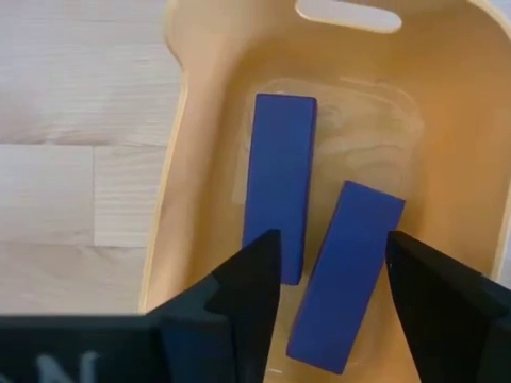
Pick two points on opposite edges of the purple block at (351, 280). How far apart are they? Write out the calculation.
Actual size ~ 2.4 cm
Edges: (315, 267), (373, 288)
Size in the image = sqrt((373 - 315)**2 + (288 - 267)**2) = 62 px
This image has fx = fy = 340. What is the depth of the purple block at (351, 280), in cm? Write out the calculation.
Distance from the camera = focal length * actual size / size in the image = 340 * 2.4 / 62 = 13.2 cm
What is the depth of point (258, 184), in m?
0.132
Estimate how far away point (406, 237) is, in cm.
10.0
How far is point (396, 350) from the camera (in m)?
0.146
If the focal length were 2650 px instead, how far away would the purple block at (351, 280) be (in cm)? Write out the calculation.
Distance from the camera = focal length * actual size / size in the image = 2650 * 2.4 / 62 = 102.6 cm
